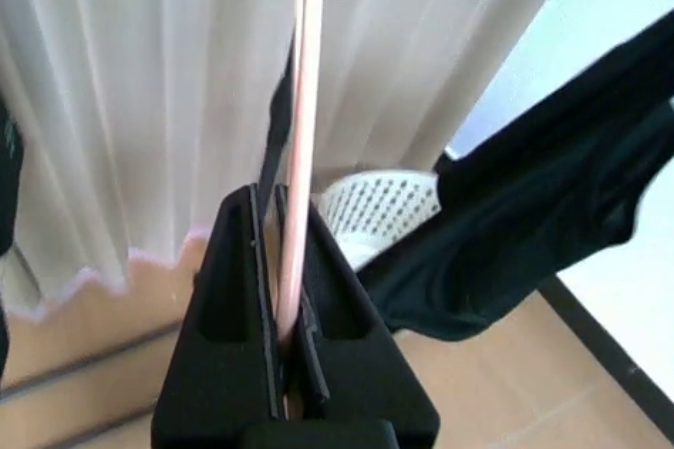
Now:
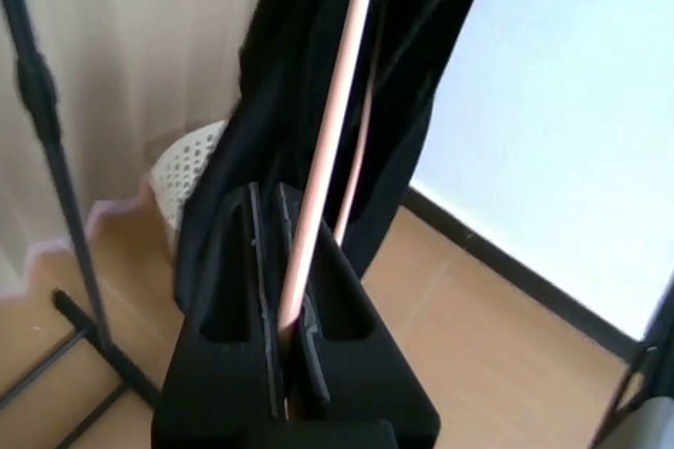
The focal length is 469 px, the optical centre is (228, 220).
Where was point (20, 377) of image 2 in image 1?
[149, 331]
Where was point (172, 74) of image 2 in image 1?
[366, 115]
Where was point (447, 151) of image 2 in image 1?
[632, 269]
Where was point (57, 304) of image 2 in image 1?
[196, 283]
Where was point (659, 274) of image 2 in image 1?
out of view
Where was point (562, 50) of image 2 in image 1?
out of view
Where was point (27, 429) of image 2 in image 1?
[141, 376]
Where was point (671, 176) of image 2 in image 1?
out of view
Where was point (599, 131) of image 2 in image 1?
out of view
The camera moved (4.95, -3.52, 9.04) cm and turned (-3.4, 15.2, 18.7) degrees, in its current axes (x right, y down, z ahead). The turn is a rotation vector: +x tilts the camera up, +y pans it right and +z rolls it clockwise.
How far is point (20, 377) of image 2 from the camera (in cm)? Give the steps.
Same point in image 1: (149, 331)
Lens distortion: small
With the camera's turn undone = (149, 331) rotated by (3.4, -15.2, -18.7) degrees = (56, 351)
Shift in x = 56 - 20 = 36 px
Pixels from centre = 56 - 228 = -172 px
Depth = (focal length * move right - pixels from centre * move ahead) / shift = (469 * 4.95 - (-172) * 9.04) / 36 = (2321.55 - (-1554.88)) / 36 = 3876.43 / 36 = 107.7 cm
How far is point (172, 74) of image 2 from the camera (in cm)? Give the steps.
Same point in image 1: (366, 115)
Lens distortion: small
With the camera's turn undone = (366, 115) rotated by (3.4, -15.2, -18.7) degrees = (197, 71)
Shift in x = 197 - 172 = 25 px
Pixels from centre = 197 - 228 = -31 px
Depth = (focal length * move right - pixels from centre * move ahead) / shift = (469 * 4.95 - (-31) * 9.04) / 25 = (2321.55 - (-280.24)) / 25 = 2601.79 / 25 = 104.1 cm
